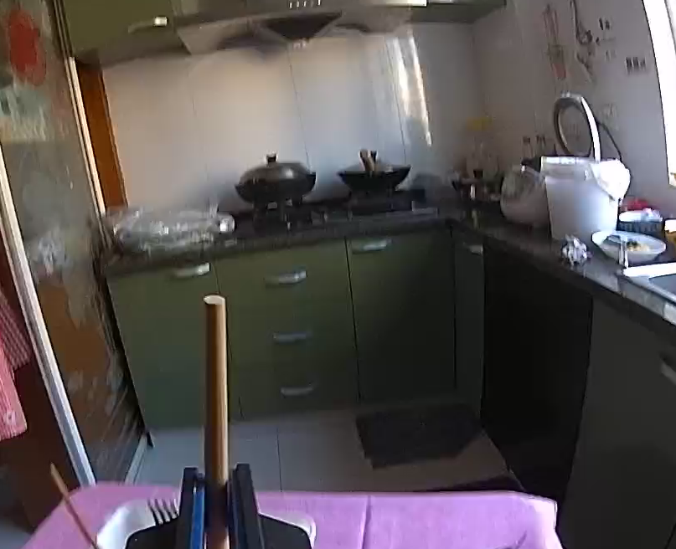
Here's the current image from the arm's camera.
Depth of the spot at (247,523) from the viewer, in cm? The spot at (247,523) sits about 9.1 centimeters away.
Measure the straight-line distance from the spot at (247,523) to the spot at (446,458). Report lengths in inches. Estimated: 71.6 inches.
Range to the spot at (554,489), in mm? 1247 millimeters, roughly.
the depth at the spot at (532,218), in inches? Roughly 59.1 inches from the viewpoint.
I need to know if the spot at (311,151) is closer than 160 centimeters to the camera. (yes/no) No
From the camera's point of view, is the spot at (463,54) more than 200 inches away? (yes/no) No
